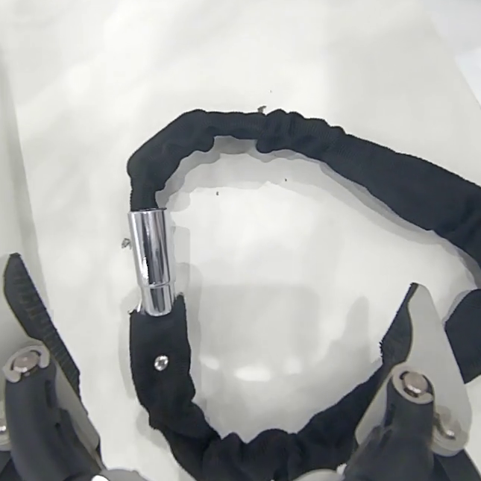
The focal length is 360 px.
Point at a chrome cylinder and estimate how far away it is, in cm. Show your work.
Position in the image: (146, 224)
Endpoints: (146, 209), (159, 315)
Span in pixels = sqrt((159 - 146)**2 + (315 - 209)**2) = 107 px
Physical span ~ 4.9 cm
Depth = focal length * physical span / span in pixels = 360 * 4.9 / 107 = 16.5 cm
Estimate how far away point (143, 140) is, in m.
0.22
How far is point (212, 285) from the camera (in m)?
0.20
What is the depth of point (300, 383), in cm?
18.1
